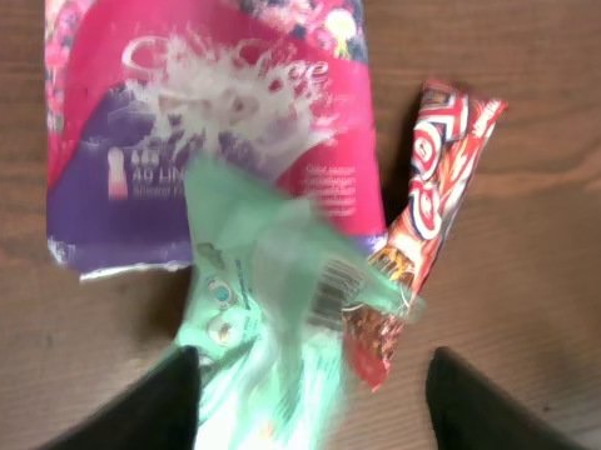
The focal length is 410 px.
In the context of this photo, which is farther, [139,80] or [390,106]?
[390,106]

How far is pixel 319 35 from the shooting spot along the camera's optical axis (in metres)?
0.166

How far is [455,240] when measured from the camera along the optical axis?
244mm

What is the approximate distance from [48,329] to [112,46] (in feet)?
0.417

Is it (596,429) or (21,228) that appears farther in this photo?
(596,429)

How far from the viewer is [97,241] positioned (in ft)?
0.478

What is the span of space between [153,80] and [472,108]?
0.546ft

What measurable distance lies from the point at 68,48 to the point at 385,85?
16.2 cm

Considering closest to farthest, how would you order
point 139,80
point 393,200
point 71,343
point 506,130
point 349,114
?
point 139,80, point 349,114, point 71,343, point 393,200, point 506,130

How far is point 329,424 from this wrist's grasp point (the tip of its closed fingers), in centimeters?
14.4

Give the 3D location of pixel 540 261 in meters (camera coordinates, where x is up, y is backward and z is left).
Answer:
(-0.024, -0.260, -0.157)

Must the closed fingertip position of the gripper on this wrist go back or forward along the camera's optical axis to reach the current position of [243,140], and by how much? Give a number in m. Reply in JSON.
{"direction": "forward", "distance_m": 0.057}

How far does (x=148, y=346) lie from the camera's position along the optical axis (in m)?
0.197

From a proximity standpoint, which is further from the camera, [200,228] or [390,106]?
[390,106]

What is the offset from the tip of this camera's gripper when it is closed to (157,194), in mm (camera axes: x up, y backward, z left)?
(45, -52, 53)

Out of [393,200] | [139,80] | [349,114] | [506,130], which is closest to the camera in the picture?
[139,80]

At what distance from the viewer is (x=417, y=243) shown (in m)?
0.196

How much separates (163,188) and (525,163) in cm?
22.9

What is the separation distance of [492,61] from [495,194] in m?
0.087

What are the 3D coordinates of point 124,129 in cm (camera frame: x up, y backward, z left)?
(3.4, -14.4, 6.2)

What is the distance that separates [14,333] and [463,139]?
0.237 metres

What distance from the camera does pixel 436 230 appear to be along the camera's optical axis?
0.661ft

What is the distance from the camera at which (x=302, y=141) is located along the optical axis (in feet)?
0.517

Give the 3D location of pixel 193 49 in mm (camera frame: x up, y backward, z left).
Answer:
(65, -151, 40)

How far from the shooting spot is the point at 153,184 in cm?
14.7

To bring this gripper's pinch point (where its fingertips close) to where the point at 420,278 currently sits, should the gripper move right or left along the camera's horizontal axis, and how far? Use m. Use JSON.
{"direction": "right", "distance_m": 0.058}

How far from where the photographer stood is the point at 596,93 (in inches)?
11.10
